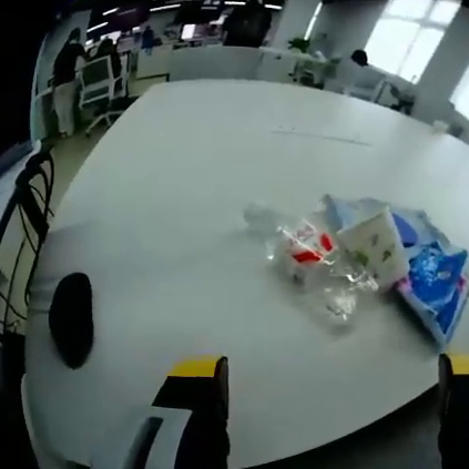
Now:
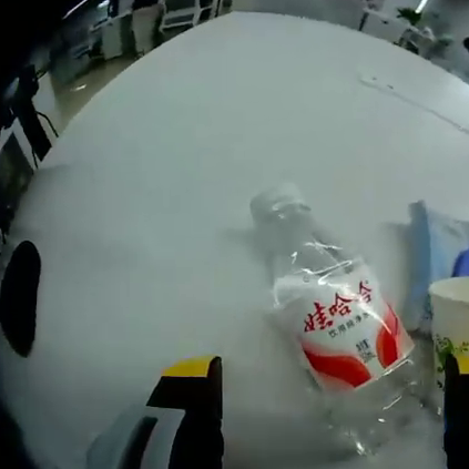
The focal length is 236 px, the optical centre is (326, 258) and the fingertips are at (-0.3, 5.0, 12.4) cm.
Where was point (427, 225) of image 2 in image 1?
[335, 207]
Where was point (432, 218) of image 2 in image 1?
[337, 203]
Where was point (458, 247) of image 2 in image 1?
[360, 215]
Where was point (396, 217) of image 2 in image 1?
[317, 209]
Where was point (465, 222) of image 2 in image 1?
[361, 199]
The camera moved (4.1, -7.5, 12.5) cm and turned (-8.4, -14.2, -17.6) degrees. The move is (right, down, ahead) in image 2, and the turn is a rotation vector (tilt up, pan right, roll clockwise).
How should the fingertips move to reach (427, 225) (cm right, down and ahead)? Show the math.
In image 1: (335, 207)
Lens distortion: small
Corrected for the turn = (335, 207) rotated by (8.4, 14.2, 17.6) degrees = (419, 181)
Disparity in y = 181 - 225 = -44 px
Pixels from centre = 181 - 258 = -77 px
Depth = (focal length × move down - pixels from centre × move ahead) / disparity = (236 × (-7.5) - (-77) × 12.5) / (-44) = (-1770 - (-962.5)) / (-44) = -807.5 / (-44) = 18.4 cm
Right of the camera ≈ 8.5 cm
Down from the camera ≈ -2.8 cm
From the fingertips = (right, down, depth) - fingertips = (8.5, -2.8, 18.4) - (-0.3, 5.0, 12.4) = (8.8, -7.8, 6.0) cm
Is that point where the fingertips would close? no
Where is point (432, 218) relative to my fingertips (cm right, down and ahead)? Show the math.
In image 1: (337, 203)
Lens distortion: significant, but it mostly cancels in the depth
Corrected for the turn = (337, 203) rotated by (8.4, 14.2, 17.6) degrees = (423, 177)
Disparity in y = 177 - 218 = -41 px
Pixels from centre = 177 - 258 = -81 px
Depth = (focal length × move down - pixels from centre × move ahead) / disparity = (236 × (-7.5) - (-81) × 12.5) / (-41) = (-1770 - (-1012.5)) / (-41) = -757.5 / (-41) = 18.5 cm
Right of the camera ≈ 9.1 cm
Down from the camera ≈ -3.4 cm
From the fingertips = (right, down, depth) - fingertips = (9.1, -3.4, 18.5) - (-0.3, 5.0, 12.4) = (9.4, -8.4, 6.1) cm
Is that point where the fingertips would close? no
